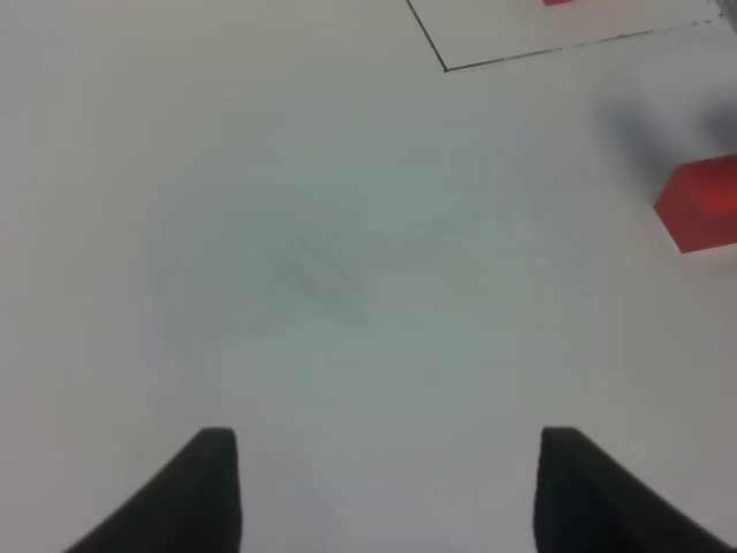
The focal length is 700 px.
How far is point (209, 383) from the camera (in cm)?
37.9
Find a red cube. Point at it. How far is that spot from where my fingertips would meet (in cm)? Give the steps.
Where the fingertips would meet: pixel (394, 451), depth ≈ 12.4 cm
Red cube: pixel (703, 202), depth ≈ 41.2 cm
Forward = object depth - fingertip depth = 41.2 - 12.4 = 28.8 cm
Right of the fingertips ≈ 18.8 cm
Down from the fingertips ≈ -7.6 cm
Distance = √(forward² + right² + down²) = √(28.8² + 18.8² + (-7.6)²) = 35.2 cm
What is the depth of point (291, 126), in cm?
49.6
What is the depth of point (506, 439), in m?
0.365
